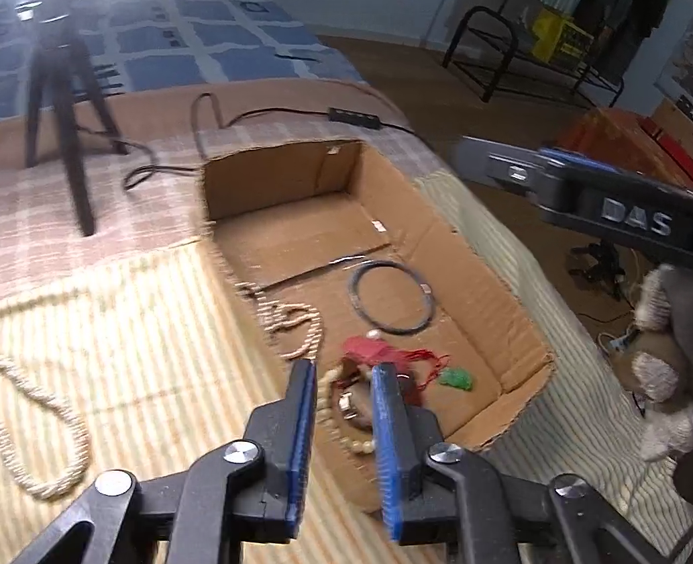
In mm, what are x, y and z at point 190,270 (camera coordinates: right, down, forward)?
(-117, -8, 296)

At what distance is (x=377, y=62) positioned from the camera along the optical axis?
5.147 feet

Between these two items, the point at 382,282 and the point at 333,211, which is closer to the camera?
the point at 382,282

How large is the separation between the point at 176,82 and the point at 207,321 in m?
0.387

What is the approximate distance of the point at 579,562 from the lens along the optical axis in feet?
0.153

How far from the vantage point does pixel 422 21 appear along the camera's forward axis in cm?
176.8

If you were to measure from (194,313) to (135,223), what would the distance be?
10.4 centimetres

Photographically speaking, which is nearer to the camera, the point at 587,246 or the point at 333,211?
the point at 333,211

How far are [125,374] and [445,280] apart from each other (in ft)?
0.826

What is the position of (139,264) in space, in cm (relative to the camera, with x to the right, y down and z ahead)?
(-15.6, -1.2, 28.3)

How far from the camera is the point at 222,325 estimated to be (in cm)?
27.7

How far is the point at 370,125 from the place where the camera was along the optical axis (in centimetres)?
50.3

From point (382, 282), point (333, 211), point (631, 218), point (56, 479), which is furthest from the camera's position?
point (333, 211)

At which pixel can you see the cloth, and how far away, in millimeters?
[137, 328], 255 millimeters

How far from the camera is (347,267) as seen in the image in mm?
338

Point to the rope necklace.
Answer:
(3, 434)

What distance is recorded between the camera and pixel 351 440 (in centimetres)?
24.8

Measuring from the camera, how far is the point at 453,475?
7.2 cm

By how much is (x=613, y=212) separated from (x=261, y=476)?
0.118m
